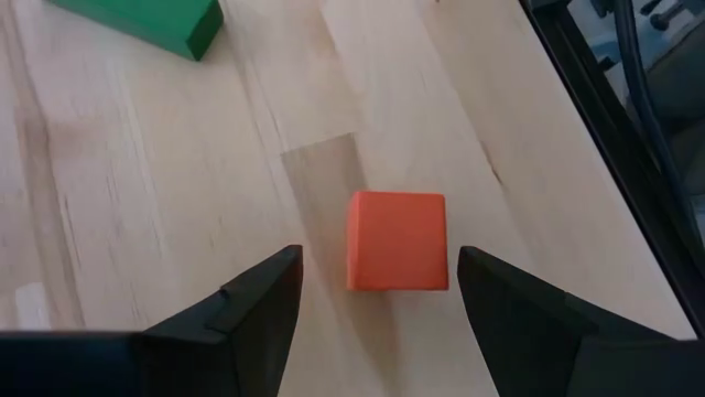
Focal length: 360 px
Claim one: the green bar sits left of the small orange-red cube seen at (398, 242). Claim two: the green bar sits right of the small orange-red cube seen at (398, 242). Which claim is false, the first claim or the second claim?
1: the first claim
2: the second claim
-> 2
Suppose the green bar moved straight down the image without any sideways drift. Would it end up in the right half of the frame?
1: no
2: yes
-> 1
